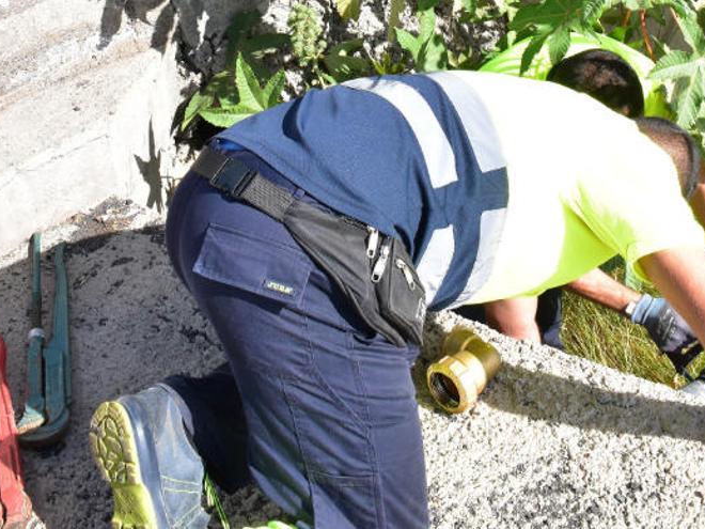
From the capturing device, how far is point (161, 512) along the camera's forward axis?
73.9 inches

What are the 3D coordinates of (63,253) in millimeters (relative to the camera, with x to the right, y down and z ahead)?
(-767, -28, 2699)

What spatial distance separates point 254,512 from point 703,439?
3.26 feet

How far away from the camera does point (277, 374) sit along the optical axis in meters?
1.77

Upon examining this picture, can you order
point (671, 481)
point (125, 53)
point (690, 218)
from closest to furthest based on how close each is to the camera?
point (690, 218) < point (671, 481) < point (125, 53)

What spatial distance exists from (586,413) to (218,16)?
6.20ft

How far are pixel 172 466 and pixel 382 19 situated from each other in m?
2.12

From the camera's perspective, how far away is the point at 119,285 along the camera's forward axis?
104 inches

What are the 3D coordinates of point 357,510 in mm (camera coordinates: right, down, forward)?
(9, 458, 1873)

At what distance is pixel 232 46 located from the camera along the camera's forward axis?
3389mm

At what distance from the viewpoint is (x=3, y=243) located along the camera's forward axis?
2.72m

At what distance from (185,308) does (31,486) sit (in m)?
0.62

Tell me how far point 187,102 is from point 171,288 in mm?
1002

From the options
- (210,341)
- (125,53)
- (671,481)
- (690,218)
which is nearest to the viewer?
(690,218)

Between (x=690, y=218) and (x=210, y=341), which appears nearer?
(x=690, y=218)

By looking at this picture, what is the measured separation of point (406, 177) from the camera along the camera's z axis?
174cm

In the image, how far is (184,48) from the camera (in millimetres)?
3354

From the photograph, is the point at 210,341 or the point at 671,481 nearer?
the point at 671,481

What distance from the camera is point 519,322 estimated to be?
2.71 metres

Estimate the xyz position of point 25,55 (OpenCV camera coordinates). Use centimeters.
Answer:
(-96, -62, 299)

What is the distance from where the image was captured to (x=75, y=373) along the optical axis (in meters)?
2.41

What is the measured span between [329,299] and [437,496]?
64 centimetres

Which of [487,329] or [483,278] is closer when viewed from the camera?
[483,278]
